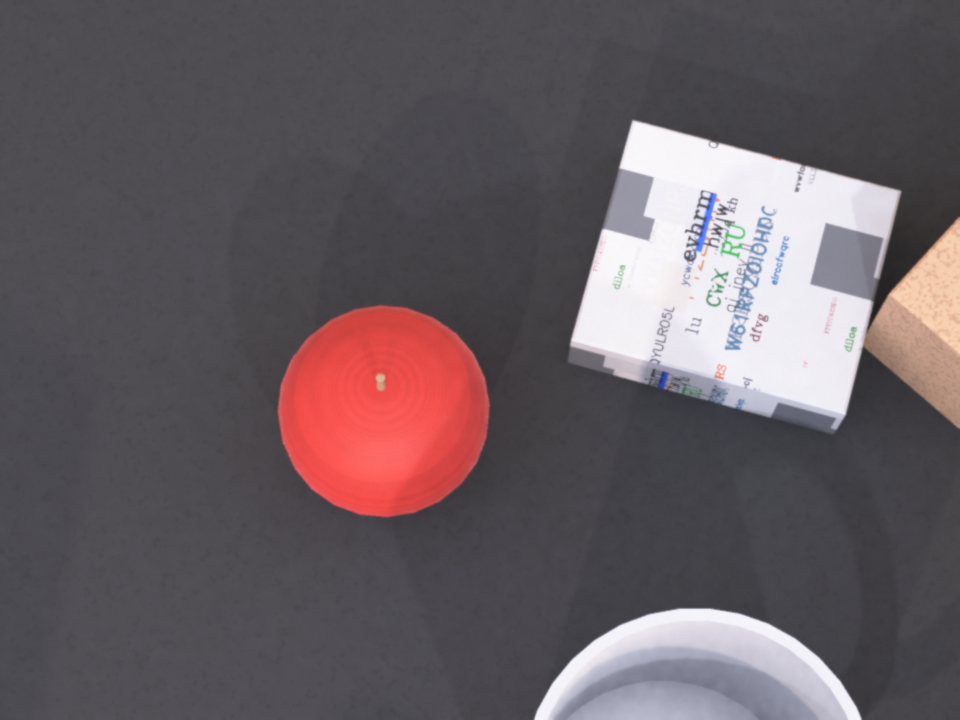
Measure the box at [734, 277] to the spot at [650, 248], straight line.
Best guess: 2.6 centimeters.
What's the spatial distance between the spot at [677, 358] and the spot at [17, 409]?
About 19.9 centimeters.
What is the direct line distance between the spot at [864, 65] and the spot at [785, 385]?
~11.8 centimeters
